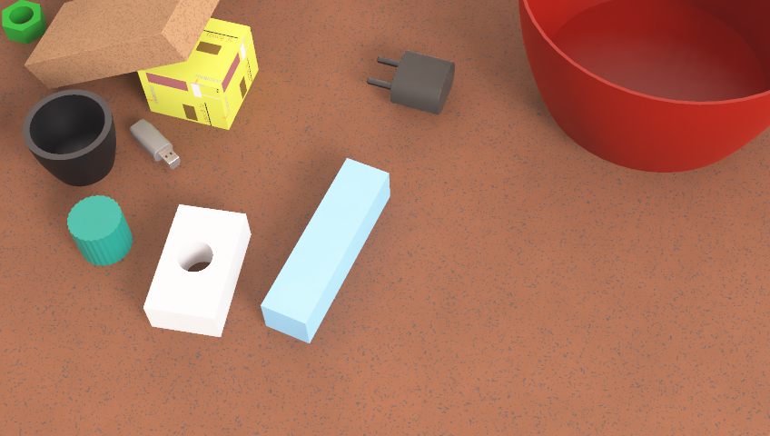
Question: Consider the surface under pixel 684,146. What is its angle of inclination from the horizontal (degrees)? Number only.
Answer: 77

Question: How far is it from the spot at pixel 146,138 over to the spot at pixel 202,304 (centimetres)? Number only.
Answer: 13.6

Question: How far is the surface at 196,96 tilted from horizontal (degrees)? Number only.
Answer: 90

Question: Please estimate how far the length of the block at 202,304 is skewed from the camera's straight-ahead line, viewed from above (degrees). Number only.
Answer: 13

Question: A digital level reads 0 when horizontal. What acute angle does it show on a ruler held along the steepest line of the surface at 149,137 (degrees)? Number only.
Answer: 2

